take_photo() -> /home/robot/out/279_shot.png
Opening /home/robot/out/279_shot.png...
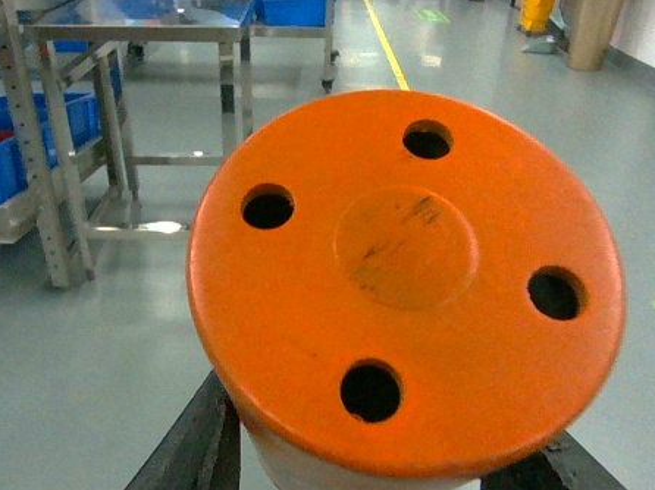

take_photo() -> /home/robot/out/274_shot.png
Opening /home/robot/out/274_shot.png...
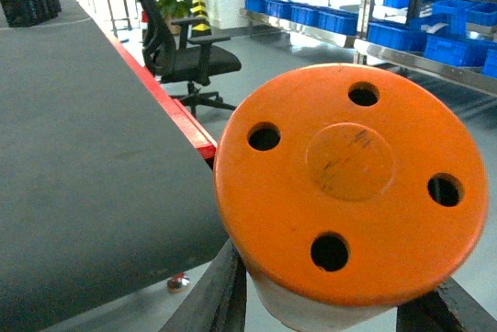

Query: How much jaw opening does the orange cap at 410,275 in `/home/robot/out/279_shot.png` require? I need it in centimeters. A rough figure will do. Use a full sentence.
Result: The true width of the orange cap at 410,275 in `/home/robot/out/279_shot.png` is 5 cm.
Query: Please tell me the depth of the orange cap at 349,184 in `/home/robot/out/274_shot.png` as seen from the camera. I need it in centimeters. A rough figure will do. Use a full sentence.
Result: The photo places the orange cap at 349,184 in `/home/robot/out/274_shot.png` at a depth of 6 cm.
